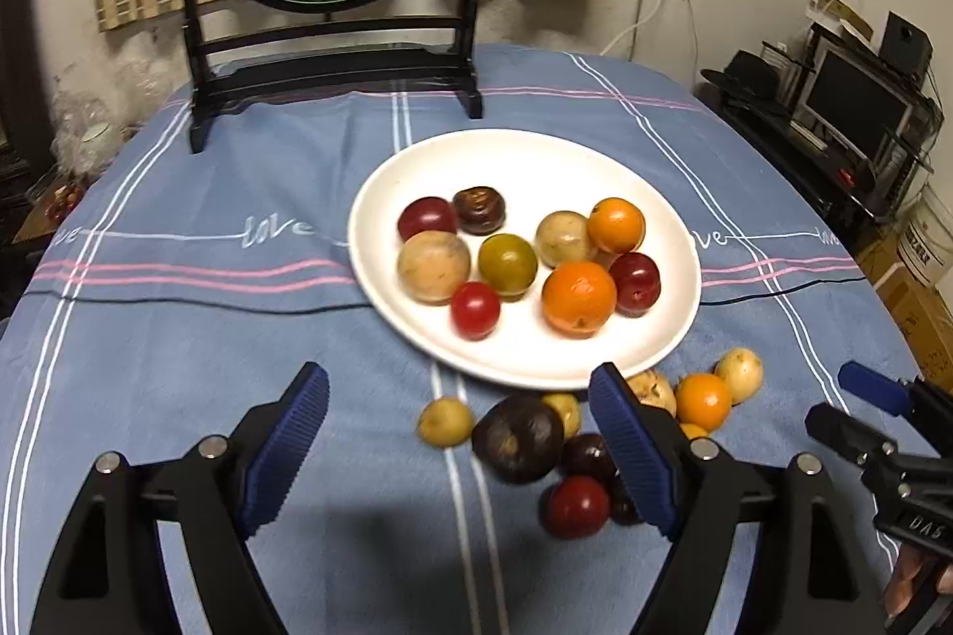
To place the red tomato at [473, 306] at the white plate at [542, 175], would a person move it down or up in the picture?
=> up
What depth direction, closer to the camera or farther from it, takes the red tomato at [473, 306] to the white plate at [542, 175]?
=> farther
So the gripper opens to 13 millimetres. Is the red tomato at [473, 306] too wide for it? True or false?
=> true
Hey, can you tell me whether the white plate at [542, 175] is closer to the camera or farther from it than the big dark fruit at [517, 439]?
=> farther
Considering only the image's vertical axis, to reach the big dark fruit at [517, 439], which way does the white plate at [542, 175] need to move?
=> down
